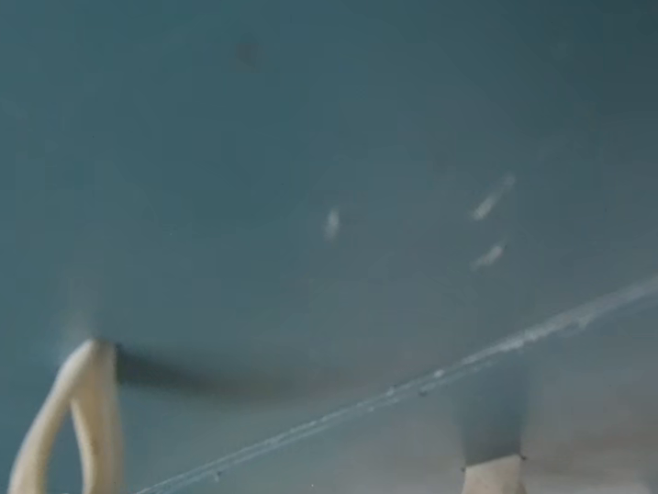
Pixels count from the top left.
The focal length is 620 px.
Estimate the camera's range to the surface at 461,136. (Unit: metres) Roughly is fine.
About 0.05 meters

I'd like the distance from the camera to the surface at 308,162. (Unit: metres) Roughly is fine.
About 0.05 meters

Find the distance between the surface at 18,264 and the surface at 214,89. (Unit: metres) Roughly is fine.
About 0.03 meters

Give me the range from the camera to the surface at 18,264. (Unit: metres) Roughly is fine.
About 0.07 meters

